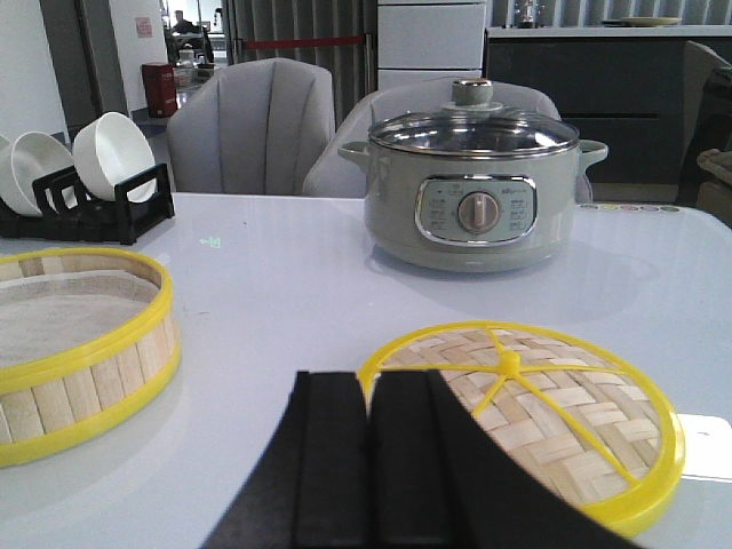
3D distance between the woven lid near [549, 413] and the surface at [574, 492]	5 centimetres
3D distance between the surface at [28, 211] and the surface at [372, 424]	77 centimetres
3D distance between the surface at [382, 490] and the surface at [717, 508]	33 centimetres
